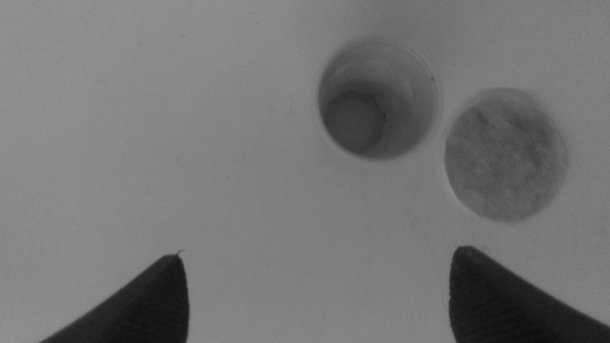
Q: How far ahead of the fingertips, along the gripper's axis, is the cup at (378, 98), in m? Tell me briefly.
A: Estimated 0.200 m.
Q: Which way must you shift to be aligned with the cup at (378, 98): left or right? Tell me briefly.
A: Right, that's it.
